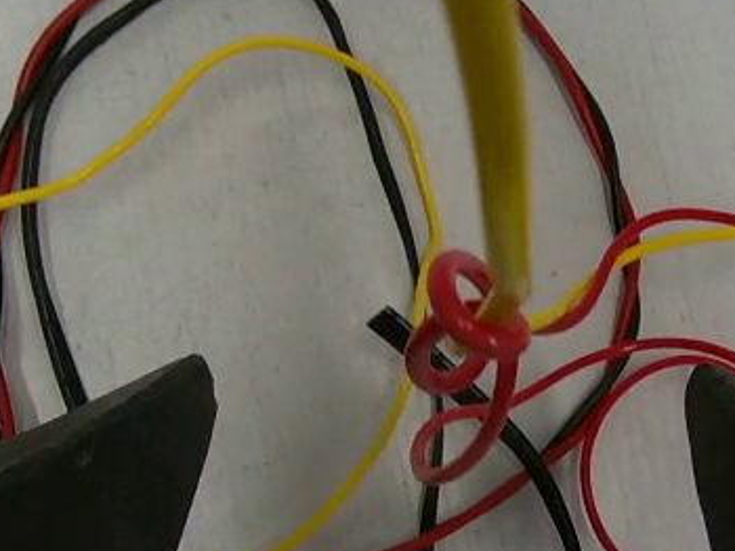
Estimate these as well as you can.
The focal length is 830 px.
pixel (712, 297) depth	0.232 m
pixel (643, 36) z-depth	0.245 m
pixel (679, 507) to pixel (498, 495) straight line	0.054 m
